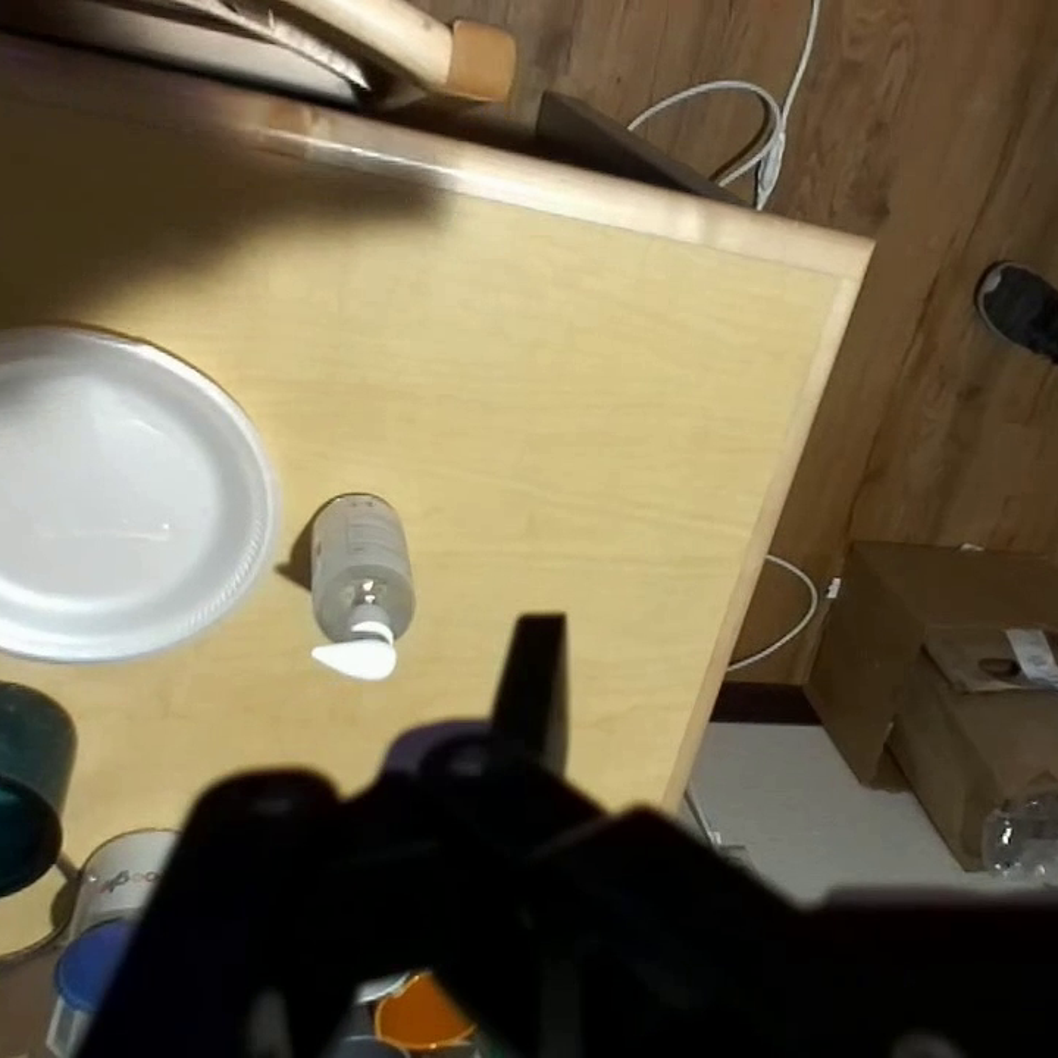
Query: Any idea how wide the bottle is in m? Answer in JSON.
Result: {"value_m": 0.058}
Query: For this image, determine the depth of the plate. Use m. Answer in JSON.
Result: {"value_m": 0.633}
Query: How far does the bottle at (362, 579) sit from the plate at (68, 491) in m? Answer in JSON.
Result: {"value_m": 0.187}
